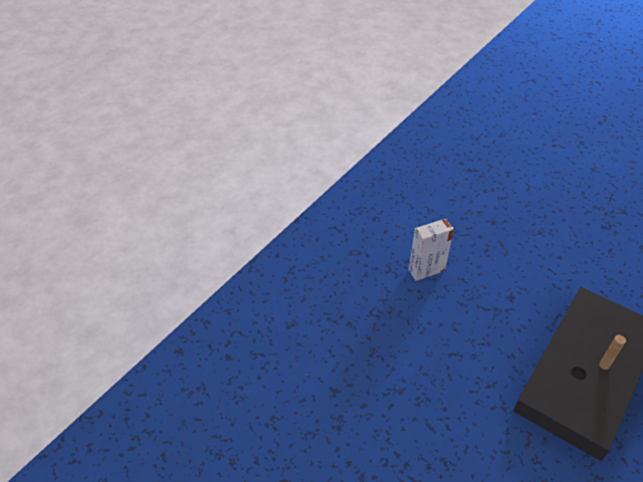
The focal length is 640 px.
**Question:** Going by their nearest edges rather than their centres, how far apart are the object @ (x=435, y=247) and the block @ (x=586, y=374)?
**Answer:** About 127mm.

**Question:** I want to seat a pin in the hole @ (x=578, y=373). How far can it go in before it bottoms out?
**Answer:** About 5mm.

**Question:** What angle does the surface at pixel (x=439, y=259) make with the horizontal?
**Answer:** About 90°.

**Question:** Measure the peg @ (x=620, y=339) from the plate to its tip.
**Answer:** About 42mm.

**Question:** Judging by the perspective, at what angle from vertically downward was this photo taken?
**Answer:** About 42°.

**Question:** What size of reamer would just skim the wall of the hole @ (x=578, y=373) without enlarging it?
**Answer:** About 14mm.

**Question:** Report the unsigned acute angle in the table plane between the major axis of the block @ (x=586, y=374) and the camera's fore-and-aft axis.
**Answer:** About 35°.

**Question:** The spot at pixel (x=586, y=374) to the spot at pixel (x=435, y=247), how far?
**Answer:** About 182mm.

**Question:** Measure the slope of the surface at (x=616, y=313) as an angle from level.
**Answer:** About 0°.

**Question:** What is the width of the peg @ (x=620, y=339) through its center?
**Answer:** About 9mm.

